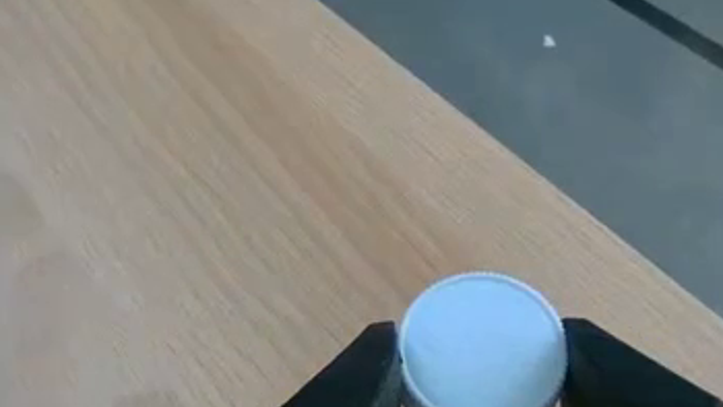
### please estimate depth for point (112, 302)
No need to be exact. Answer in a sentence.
Point (112, 302) lies at roughly 0.18m from the camera.

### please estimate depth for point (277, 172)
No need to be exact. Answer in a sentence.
Point (277, 172) lies at roughly 0.20m from the camera.

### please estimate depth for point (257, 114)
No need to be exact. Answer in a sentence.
Point (257, 114) lies at roughly 0.21m from the camera.

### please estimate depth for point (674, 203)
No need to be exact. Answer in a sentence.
Point (674, 203) lies at roughly 1.36m from the camera.

